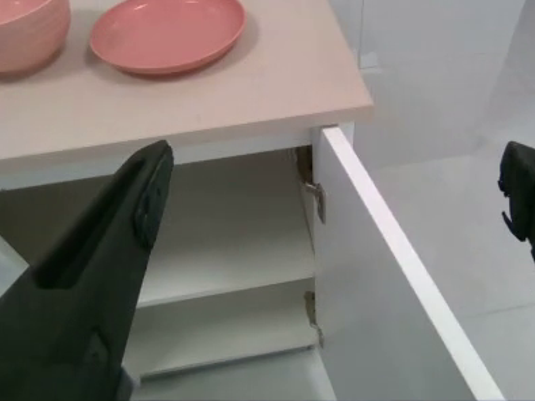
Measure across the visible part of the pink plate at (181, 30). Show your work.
Actual size ≈ 16.8 cm
Edges: (90, 47), (246, 18)
Size in the image = √((246 - 90)² + (47 - 18)²) = 159 px
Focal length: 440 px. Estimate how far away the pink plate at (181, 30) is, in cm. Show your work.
Depth = focal length × actual size / size in the image = 440 × 16.8 / 159 = 46.5 cm
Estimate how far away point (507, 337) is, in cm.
103.1
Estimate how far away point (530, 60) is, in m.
1.641
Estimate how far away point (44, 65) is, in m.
0.475
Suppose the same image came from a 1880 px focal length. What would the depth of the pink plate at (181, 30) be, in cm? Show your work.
Depth = focal length × actual size / size in the image = 1880 × 16.8 / 159 = 198.6 cm
